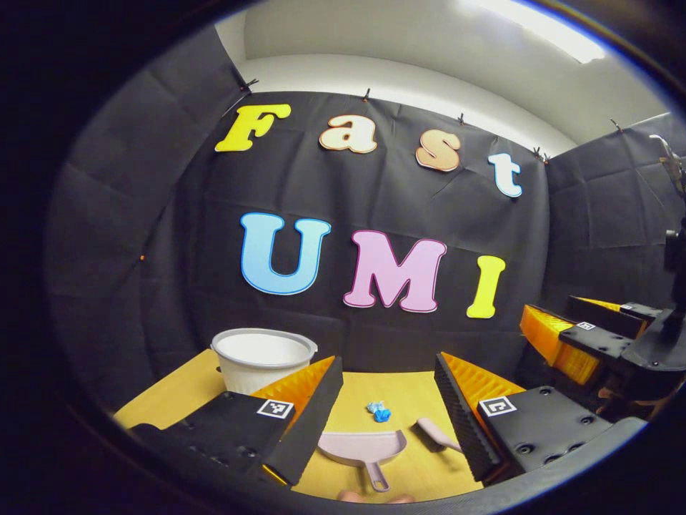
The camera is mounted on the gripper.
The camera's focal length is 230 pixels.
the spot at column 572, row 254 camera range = 27.0 in.
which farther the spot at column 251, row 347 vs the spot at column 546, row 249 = The spot at column 546, row 249.
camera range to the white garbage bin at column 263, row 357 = 20.4 in.
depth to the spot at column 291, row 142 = 31.9 in.
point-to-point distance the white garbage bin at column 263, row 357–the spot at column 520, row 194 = 52.4 in.
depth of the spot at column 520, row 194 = 33.8 in.
